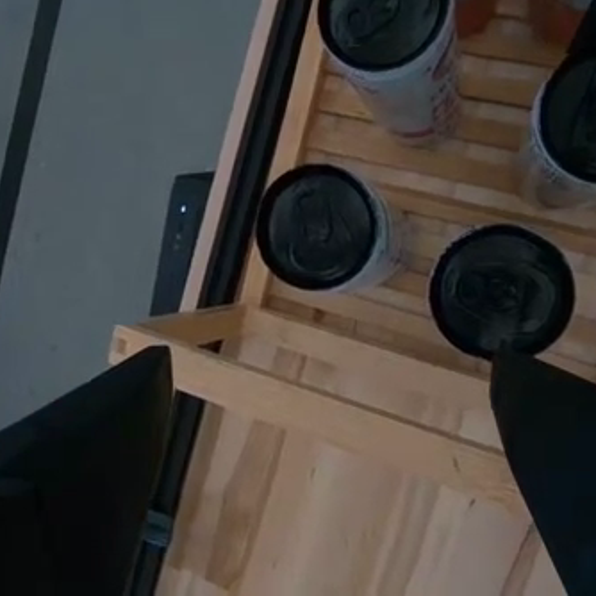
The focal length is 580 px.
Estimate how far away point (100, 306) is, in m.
1.39
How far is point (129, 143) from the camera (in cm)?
136.9
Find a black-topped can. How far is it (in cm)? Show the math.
Position in the image: (502, 289)
Opposite edges: (429, 291), (573, 291)
Size in the image = 573 - 429 = 144 px
Physical size ≈ 5.4 cm
Distance = focal length * physical size / size in the image = 580 * 5.4 / 144 = 21.8 cm
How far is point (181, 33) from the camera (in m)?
1.33
